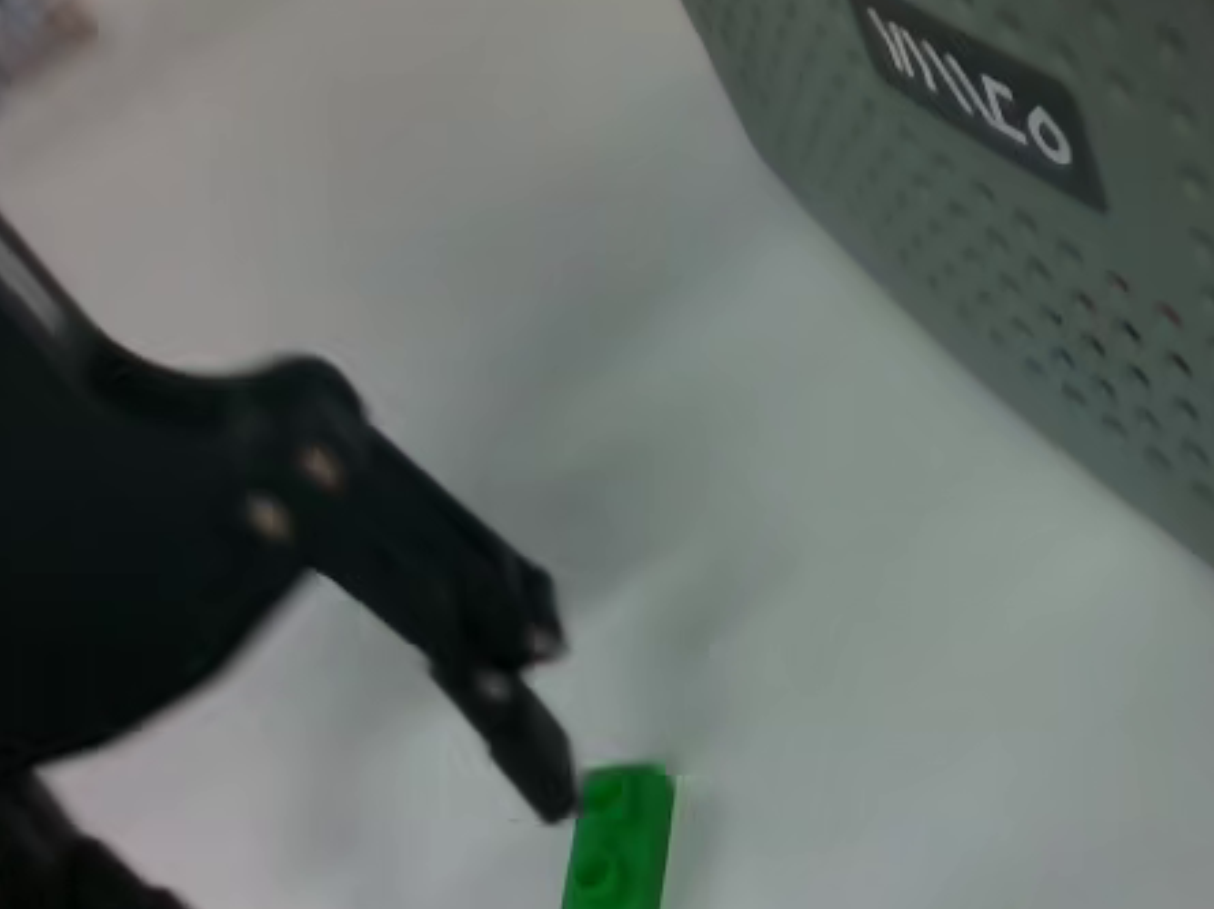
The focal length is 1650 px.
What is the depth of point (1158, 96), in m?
0.19
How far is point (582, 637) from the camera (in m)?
0.34
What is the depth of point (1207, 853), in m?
0.27
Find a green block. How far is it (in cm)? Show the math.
Position in the image: (615, 880)
Edges: (574, 847), (666, 858)
Size in the image = √((666 - 574)² + (858 - 847)²) = 93 px
True size ≈ 1.7 cm
Depth = focal length × true size / size in the image = 1650 × 1.7 / 93 = 30.2 cm
